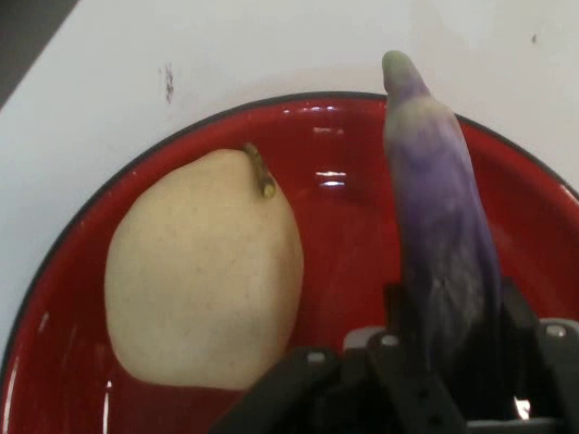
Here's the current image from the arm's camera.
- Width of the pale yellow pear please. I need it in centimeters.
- About 6.8 centimeters.
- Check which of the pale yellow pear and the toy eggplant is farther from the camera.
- The pale yellow pear.
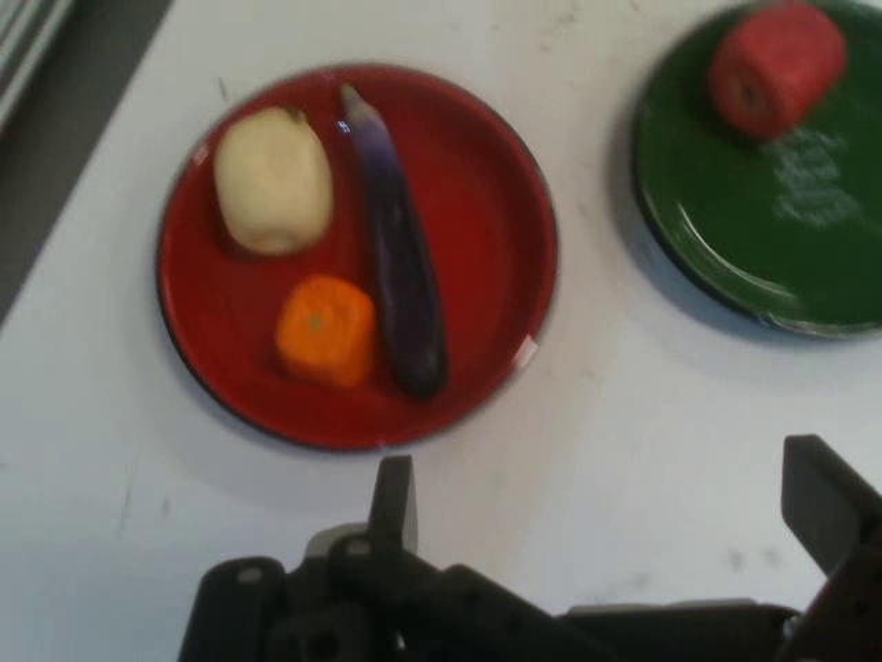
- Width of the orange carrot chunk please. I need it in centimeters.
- About 5.6 centimeters.
